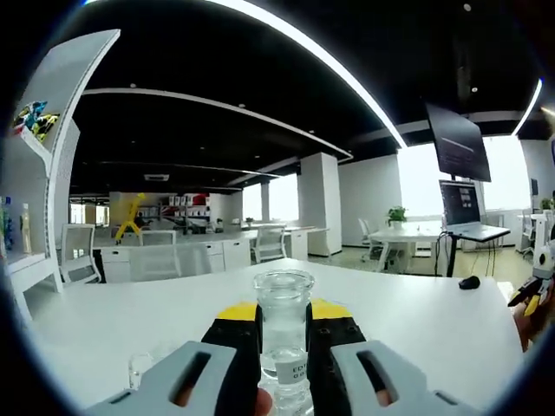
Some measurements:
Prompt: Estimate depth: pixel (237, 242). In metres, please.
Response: about 2.352 metres

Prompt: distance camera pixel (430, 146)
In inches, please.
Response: about 129.3 inches

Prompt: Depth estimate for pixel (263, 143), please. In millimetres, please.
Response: about 3925 millimetres

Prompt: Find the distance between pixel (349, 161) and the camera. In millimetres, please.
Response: about 5200 millimetres

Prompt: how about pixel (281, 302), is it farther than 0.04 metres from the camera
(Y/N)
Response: Y

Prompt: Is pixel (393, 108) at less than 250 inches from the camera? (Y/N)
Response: Y

